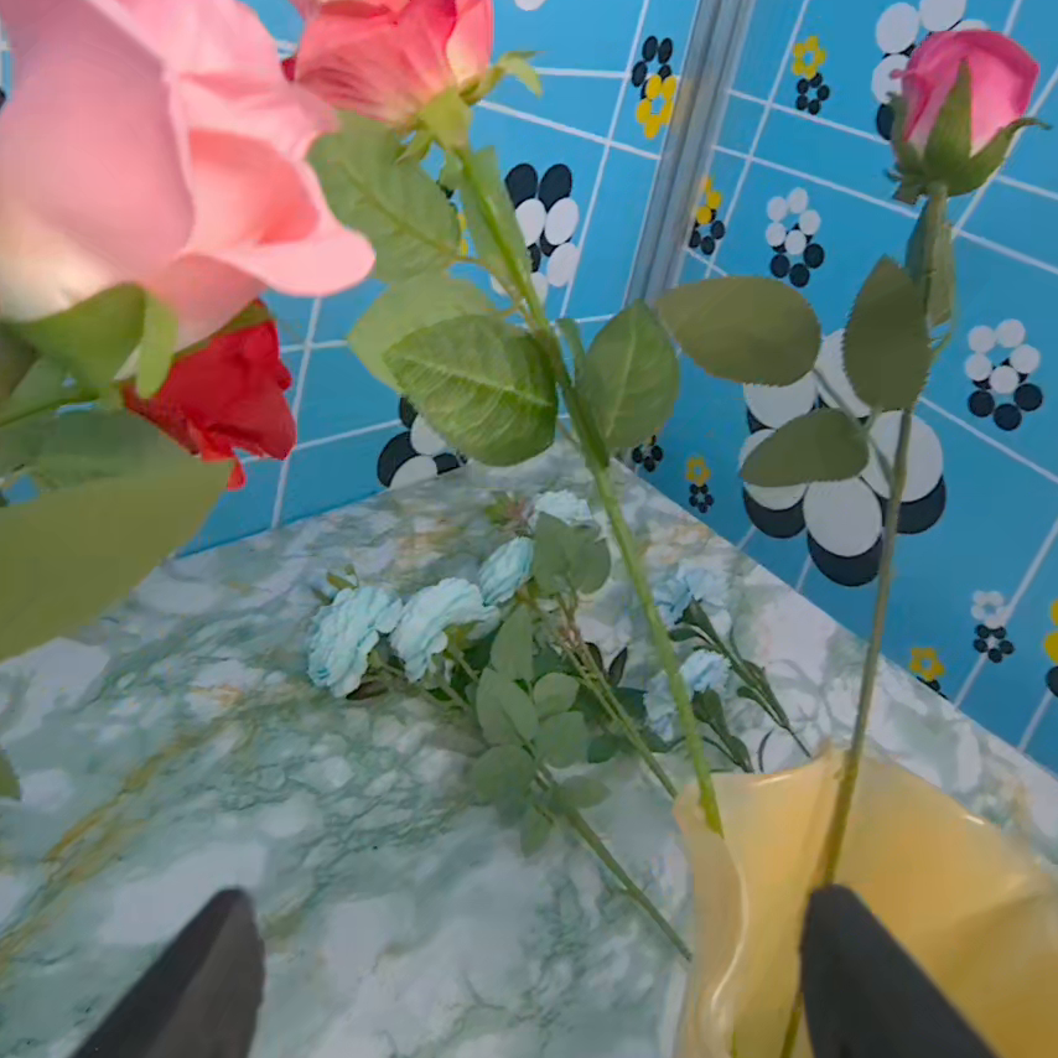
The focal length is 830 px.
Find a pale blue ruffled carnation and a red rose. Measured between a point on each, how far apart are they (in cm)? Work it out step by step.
Pale blue ruffled carnation: at (364, 612), depth ≈ 57.5 cm
Red rose: at (223, 410), depth ≈ 27.0 cm
Offset in the image plane ≈ 11.3 cm
Depth offset = 57.5 - 27.0 = 30.5 cm
Total distance = √(offset in the image plane² + depth offset²) = √(11.3² + 30.5²) = 32.5 cm
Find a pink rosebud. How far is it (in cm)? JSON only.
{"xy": [397, 8], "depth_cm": 22.6}
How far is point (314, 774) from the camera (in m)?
0.523
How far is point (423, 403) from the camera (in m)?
0.239
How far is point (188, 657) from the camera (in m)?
0.578
